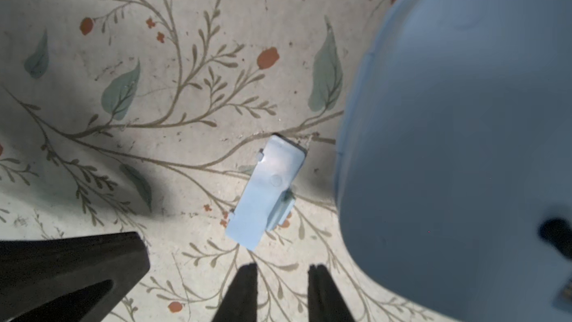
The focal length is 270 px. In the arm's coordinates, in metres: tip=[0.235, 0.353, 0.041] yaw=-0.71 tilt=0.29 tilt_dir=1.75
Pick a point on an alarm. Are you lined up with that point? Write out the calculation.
Alarm: at (477, 138)
Where the gripper would land: (303, 217)
Offset right in the image ≈ 0.047 m
Offset up in the image ≈ 0.054 m
Image right, in the arm's axes = (cos(yaw), sin(yaw)) = (cos(-0.71), sin(-0.71)) = (0.758, -0.652)
Image up, in the arm's axes = (-sin(yaw), cos(yaw)) = (0.652, 0.758)
Move = offset right × image right + offset up × image up = 0.047 × (0.758, -0.652) + 0.054 × (0.652, 0.758) = (0.071, 0.010) m
Target = tip + move = (0.235, 0.353) + (0.071, 0.010) = (0.306, 0.363) m
Length of the move = √(0.071² + 0.010²) = 0.072 m
Lined up (within 0.02 m)? 0.072 ≥ 0.02, so no
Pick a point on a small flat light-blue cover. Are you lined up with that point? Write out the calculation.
Small flat light-blue cover: at (265, 193)
Where the gripper would land: (303, 217)
Offset right in the image ≈ -0.018 m
Offset up in the image ≈ 0.011 m
Image right, in the arm's axes = (cos(yaw), sin(yaw)) = (cos(-0.71), sin(-0.71)) = (0.758, -0.652)
Image up, in the arm's axes = (-sin(yaw), cos(yaw)) = (0.652, 0.758)
Move = offset right × image right + offset up × image up = -0.018 × (0.758, -0.652) + 0.011 × (0.652, 0.758) = (-0.006, 0.020) m
Target = tip + move = (0.235, 0.353) + (-0.006, 0.020) = (0.229, 0.373) m
Length of the move = √((-0.006)² + 0.020²) = 0.021 m
Lined up (within 0.02 m)? 0.021 ≥ 0.02, so no
